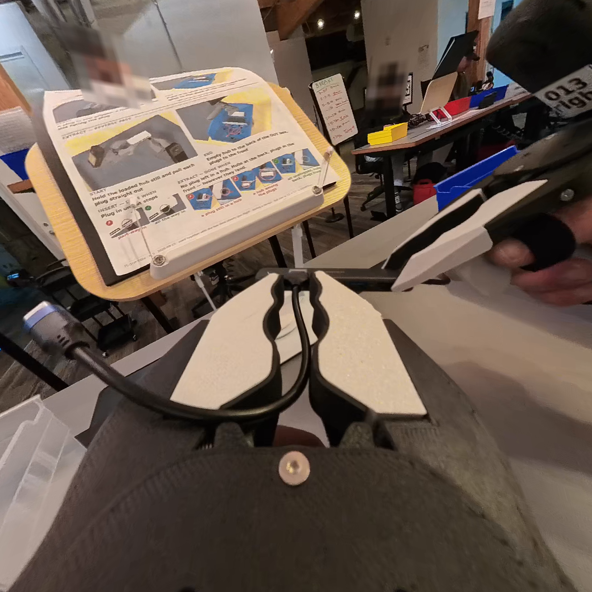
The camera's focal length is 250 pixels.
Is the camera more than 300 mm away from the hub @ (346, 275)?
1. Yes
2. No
2.
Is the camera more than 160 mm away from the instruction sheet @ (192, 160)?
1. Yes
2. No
1.
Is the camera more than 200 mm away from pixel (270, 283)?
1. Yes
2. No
2.
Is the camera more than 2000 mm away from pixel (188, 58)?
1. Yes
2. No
1.
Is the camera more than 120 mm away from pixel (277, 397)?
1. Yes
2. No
2.
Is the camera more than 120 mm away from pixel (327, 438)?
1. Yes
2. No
1.
